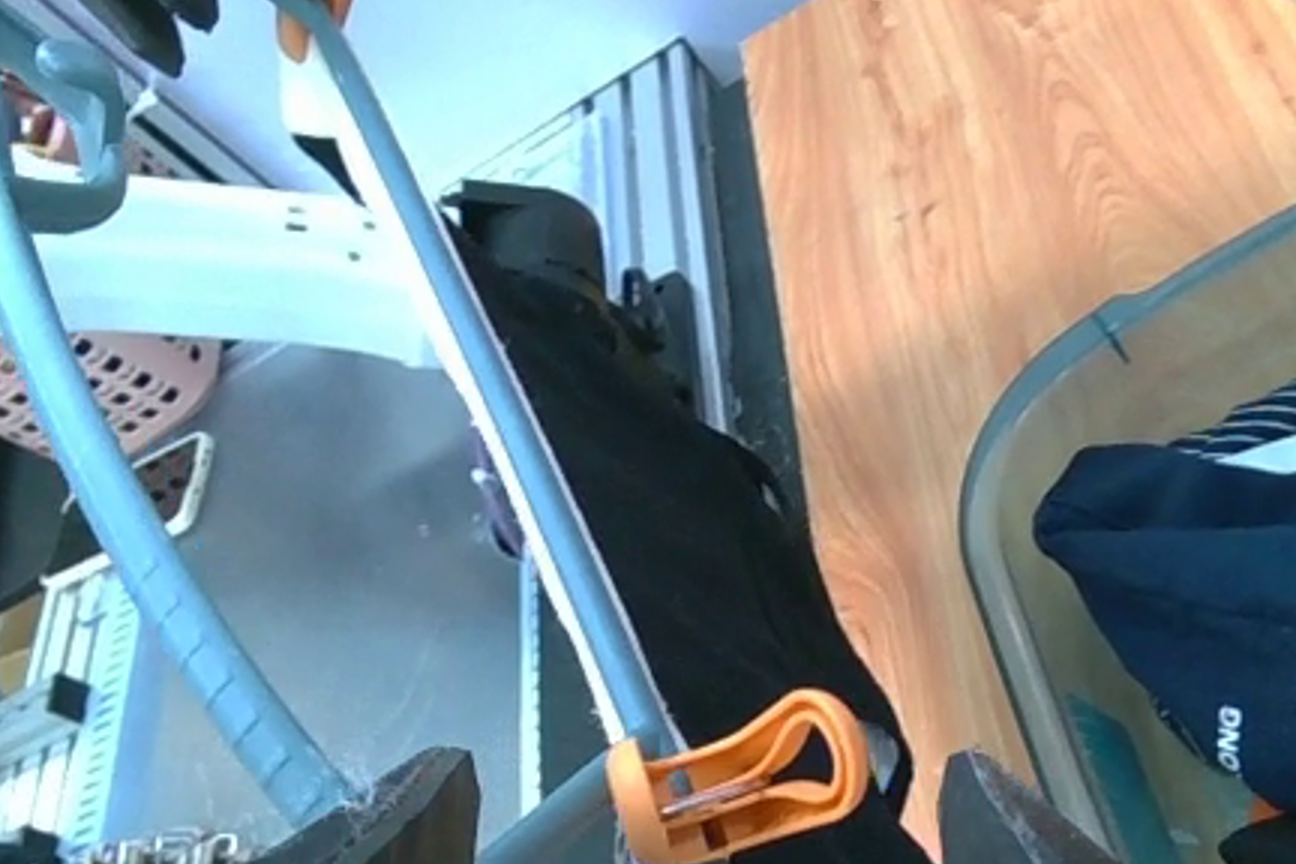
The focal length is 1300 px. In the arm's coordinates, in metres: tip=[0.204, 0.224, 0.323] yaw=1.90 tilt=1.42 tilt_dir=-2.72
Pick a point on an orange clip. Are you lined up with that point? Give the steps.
Orange clip: at (739, 808)
Where the gripper would land if lowered straight down: (795, 837)
Error right in the image ~ -0.007 m
Error up in the image ~ 0.005 m
Image right, in the arm's axes = (cos(yaw), sin(yaw)) = (cos(1.90), sin(1.90)) = (-0.323, 0.946)
Image up, in the arm's axes = (-sin(yaw), cos(yaw)) = (-0.946, -0.323)
Move = error right * image right + error up * image up = -0.007 * (-0.323, 0.946) + 0.005 * (-0.946, -0.323) = (-0.002, -0.008) m
New position = tip + move = (0.204, 0.224) + (-0.002, -0.008) = (0.202, 0.216) m
Length of the move = sqrt((-0.002)**2 + (-0.008)**2) = 0.008 m
Lined up (within 0.02 m)? 0.008 < 0.02, so yes
